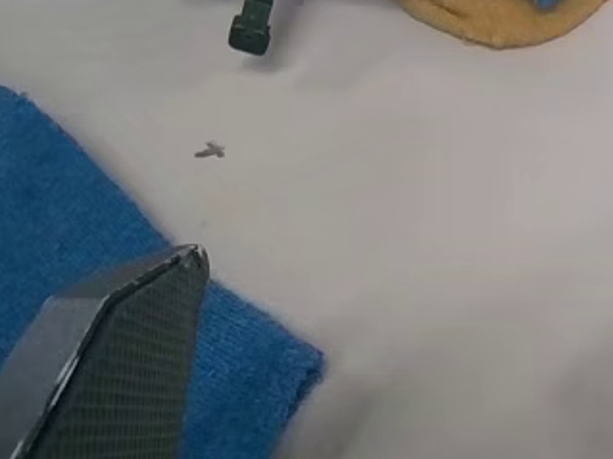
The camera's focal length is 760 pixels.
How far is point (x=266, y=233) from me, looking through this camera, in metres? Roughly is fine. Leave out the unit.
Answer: 0.21
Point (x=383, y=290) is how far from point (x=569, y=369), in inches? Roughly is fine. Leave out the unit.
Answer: 2
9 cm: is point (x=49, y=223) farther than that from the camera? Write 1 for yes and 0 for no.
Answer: 1
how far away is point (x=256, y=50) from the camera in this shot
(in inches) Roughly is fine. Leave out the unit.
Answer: 10
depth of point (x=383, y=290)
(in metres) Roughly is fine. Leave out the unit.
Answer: 0.20
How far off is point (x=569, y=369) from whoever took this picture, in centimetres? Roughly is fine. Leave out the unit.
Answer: 18
